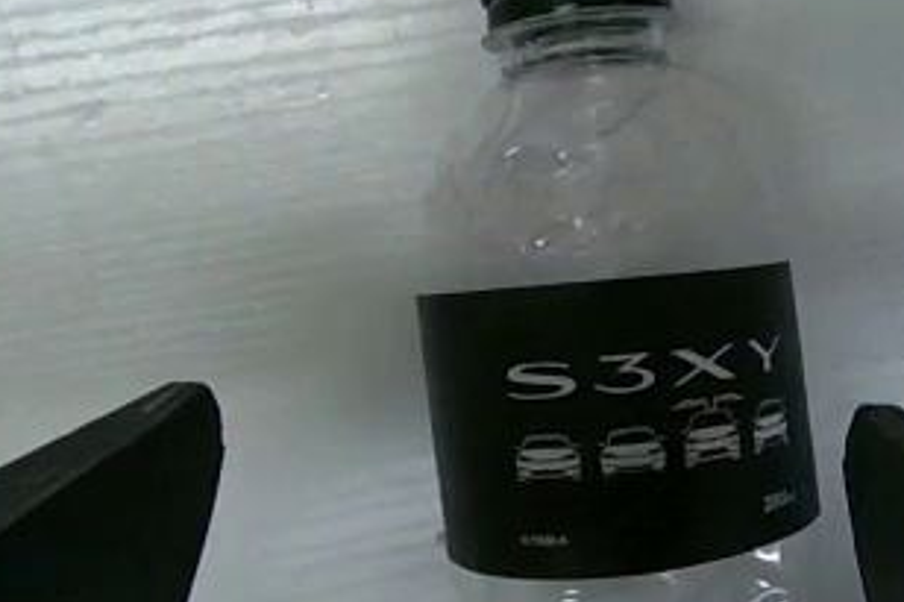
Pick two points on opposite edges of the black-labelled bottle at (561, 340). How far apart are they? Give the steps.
Real span ≈ 5.6 cm
Opposite edges: (427, 357), (794, 311)
Apparent span = √((794 - 427)² + (357 - 311)²) = 370 px
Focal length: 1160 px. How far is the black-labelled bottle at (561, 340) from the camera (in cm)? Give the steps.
Depth = focal length × real span / apparent span = 1160 × 5.6 / 370 = 17.6 cm
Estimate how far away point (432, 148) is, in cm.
21.4
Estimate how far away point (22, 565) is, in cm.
9.9
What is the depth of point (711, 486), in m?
0.165
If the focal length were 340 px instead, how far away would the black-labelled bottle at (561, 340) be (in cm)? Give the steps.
Depth = focal length × real span / apparent span = 340 × 5.6 / 370 = 5.1 cm
